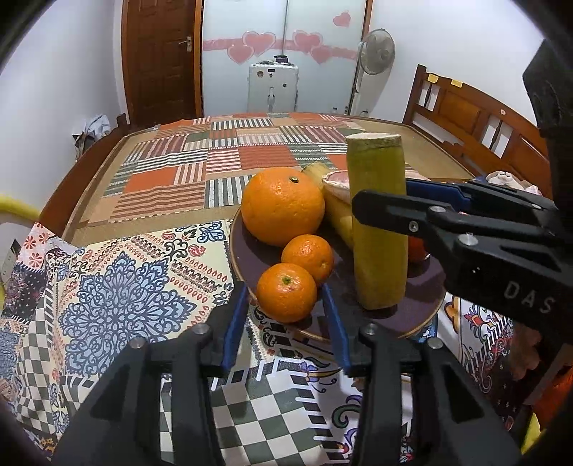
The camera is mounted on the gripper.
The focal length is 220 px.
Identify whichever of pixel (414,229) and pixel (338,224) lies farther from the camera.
Pixel (338,224)
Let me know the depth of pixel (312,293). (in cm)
~11.7 cm
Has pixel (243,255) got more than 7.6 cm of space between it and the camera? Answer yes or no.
Yes
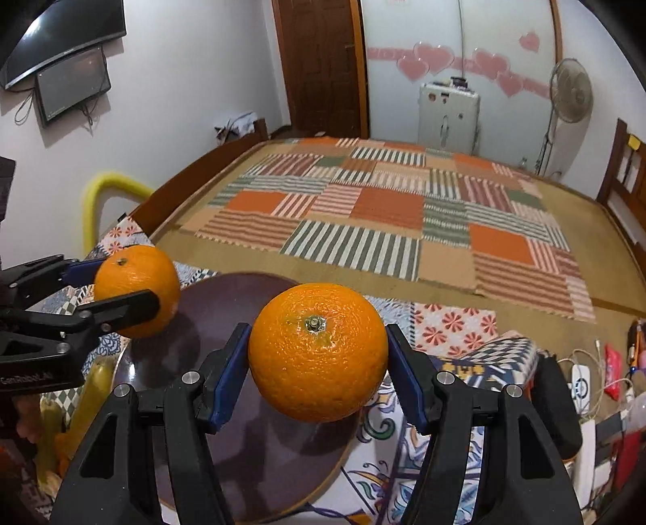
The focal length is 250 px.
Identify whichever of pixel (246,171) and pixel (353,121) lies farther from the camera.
Pixel (353,121)
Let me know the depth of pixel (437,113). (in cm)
~114.3 cm
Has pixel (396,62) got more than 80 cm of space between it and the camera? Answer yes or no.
Yes
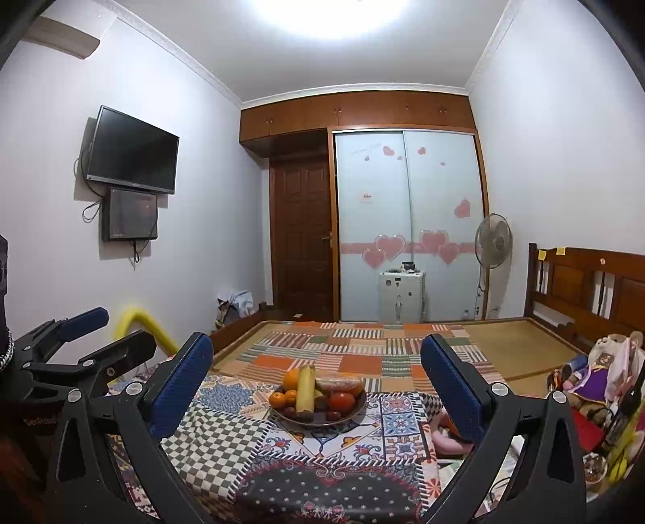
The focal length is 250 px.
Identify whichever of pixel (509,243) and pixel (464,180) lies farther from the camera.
Pixel (464,180)
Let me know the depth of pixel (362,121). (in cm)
~219.3 cm
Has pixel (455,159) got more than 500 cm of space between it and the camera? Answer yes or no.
No
